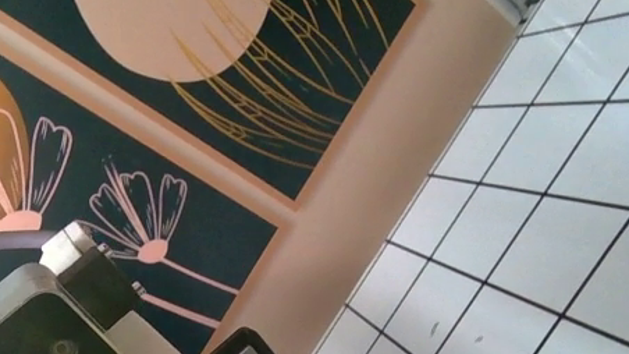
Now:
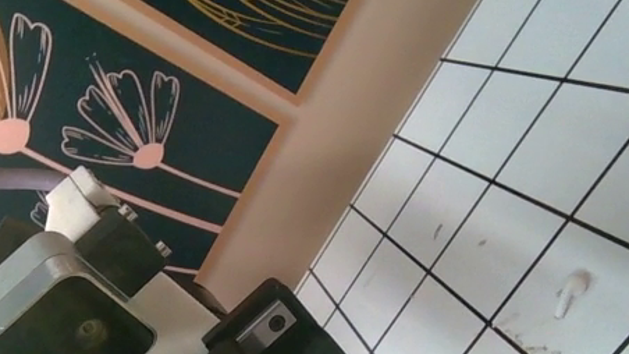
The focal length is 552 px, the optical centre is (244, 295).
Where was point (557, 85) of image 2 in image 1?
[538, 198]
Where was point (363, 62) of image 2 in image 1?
[357, 174]
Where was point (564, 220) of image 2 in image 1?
[557, 318]
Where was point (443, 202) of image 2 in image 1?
[437, 302]
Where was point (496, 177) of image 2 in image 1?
[488, 279]
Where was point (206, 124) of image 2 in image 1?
[210, 224]
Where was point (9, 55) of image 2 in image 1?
[30, 153]
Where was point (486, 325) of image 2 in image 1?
out of view
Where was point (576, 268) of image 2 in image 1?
out of view
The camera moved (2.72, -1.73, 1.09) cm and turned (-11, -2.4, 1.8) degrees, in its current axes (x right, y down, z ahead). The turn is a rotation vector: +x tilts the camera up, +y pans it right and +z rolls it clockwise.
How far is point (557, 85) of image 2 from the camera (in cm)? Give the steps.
In image 1: (538, 198)
Lens distortion: small
With the camera's turn undone = (538, 198) rotated by (11, 2.4, -1.8) degrees = (581, 69)
Disparity in x = 581 − 557 = 24 px
Pixels from centre = 581 − 244 = 337 px
Depth = (focal length × move right − pixels from centre × move ahead) ÷ disparity = (552 × 2.72 − 337 × 1.09) ÷ 24 = (1501.44 − 367.33) ÷ 24 = 1134.11 ÷ 24 = 47.3 cm
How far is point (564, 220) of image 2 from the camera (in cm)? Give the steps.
In image 1: (557, 318)
Lens distortion: small
With the camera's turn undone = (557, 318) rotated by (11, 2.4, -1.8) degrees = (591, 200)
Disparity in x = 591 − 564 = 27 px
Pixels from centre = 591 − 244 = 347 px
Depth = (focal length × move right − pixels from centre × move ahead) ÷ disparity = (552 × 2.72 − 347 × 1.09) ÷ 27 = (1501.44 − 378.23) ÷ 27 = 1123.21 ÷ 27 = 41.6 cm
